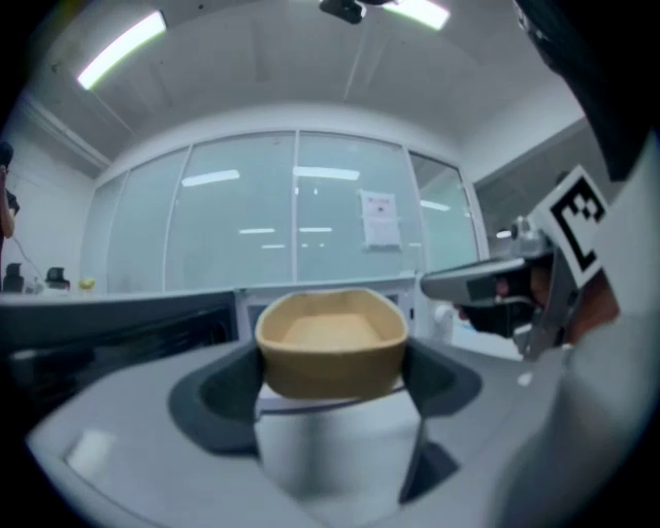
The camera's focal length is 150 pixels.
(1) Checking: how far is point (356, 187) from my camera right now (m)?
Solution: Approximately 1.172m.
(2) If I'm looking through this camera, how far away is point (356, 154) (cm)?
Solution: It's about 121.4cm away.
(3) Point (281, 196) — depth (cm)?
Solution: Depth: 105.9cm.
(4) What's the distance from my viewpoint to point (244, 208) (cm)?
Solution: Point (244, 208) sits about 100.6cm away.
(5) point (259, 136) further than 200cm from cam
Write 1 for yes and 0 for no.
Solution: 0
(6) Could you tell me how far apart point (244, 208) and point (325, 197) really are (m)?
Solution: 0.599m or so.
